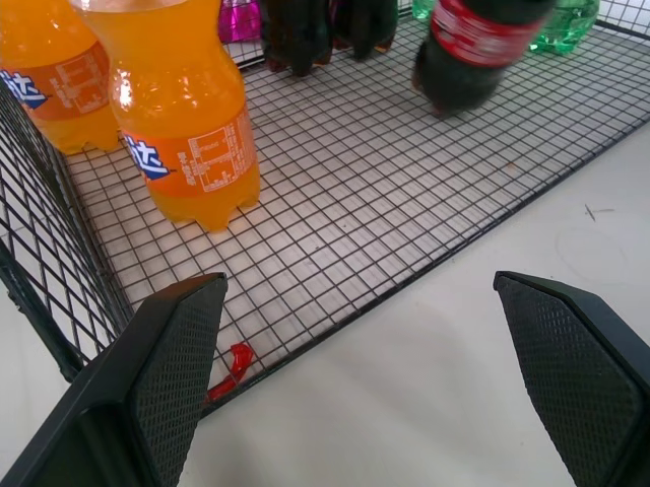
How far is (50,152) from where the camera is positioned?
277 mm

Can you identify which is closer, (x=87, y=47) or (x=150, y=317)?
(x=150, y=317)

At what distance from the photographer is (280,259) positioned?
21.9 centimetres

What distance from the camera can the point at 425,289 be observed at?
20.2cm

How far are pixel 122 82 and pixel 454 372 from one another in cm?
19.0

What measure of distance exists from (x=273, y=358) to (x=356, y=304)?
0.048 meters

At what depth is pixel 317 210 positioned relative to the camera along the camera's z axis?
244 mm

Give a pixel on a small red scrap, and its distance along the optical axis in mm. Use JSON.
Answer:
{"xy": [233, 366], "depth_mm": 178}

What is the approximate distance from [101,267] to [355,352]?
0.146m

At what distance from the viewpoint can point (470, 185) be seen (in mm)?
253

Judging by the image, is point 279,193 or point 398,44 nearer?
point 279,193

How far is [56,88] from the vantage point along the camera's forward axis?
24.2 centimetres

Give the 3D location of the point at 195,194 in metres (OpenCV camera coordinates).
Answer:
(-0.066, -0.027, 0.206)

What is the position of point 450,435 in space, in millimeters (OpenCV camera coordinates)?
(50, 75, 157)

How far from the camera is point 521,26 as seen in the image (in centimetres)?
23.1

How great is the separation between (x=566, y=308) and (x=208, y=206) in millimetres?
180

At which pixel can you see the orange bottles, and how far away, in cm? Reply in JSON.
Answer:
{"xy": [189, 118], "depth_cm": 17.7}

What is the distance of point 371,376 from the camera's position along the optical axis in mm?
175
